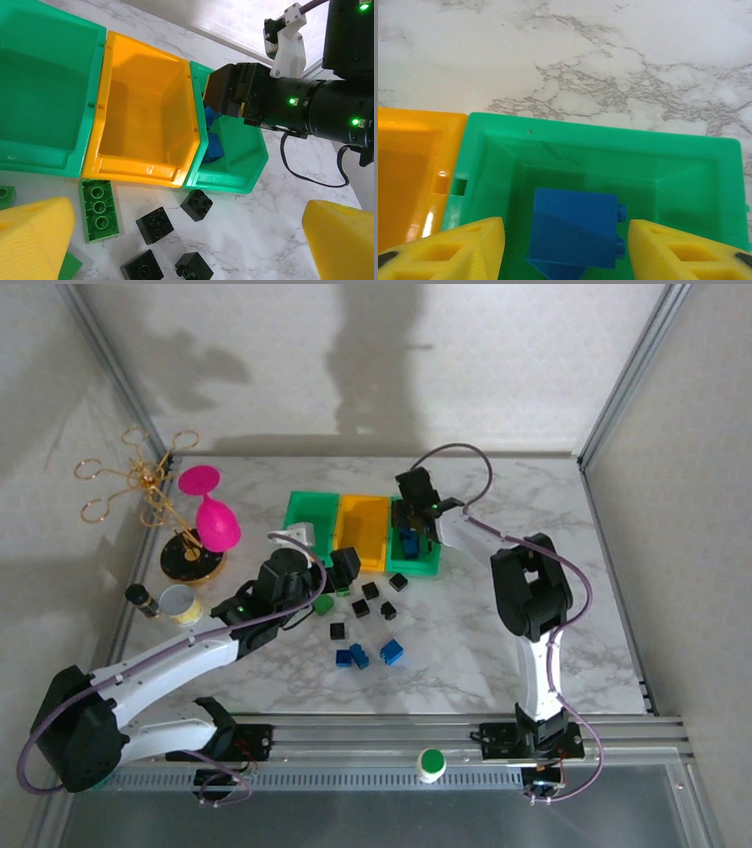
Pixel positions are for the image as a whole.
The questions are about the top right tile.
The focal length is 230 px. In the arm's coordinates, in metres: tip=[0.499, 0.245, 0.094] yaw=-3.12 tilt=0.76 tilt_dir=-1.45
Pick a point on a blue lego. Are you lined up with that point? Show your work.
Blue lego: at (576, 230)
Spot straight below the gripper: (567, 230)
Offset right in the picture: about 0.004 m
Offset up in the picture: about 0.000 m
Picture right, in the arm's axes = (cos(yaw), sin(yaw)) = (cos(-3.12), sin(-3.12)) = (-1.000, -0.022)
Picture up, in the arm's axes = (-sin(yaw), cos(yaw)) = (0.022, -1.000)
Move = offset right * picture right + offset up * picture up = 0.004 * (-1.000, -0.022) + 0.000 * (0.022, -1.000) = (-0.004, 0.000) m
Goal = tip + move = (0.499, 0.245) + (-0.004, 0.000) = (0.495, 0.245) m
Length of the move = sqrt((-0.004)^2 + 0.000^2) = 0.004 m
Lined up (within 0.02 m)? 0.004 < 0.02, so yes
